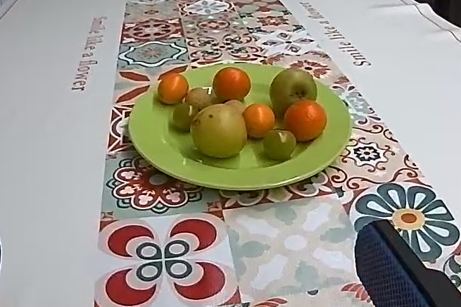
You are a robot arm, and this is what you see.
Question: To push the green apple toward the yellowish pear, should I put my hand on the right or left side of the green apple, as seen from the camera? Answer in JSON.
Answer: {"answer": "right"}

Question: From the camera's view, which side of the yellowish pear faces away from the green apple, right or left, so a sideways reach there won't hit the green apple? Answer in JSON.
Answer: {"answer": "left"}

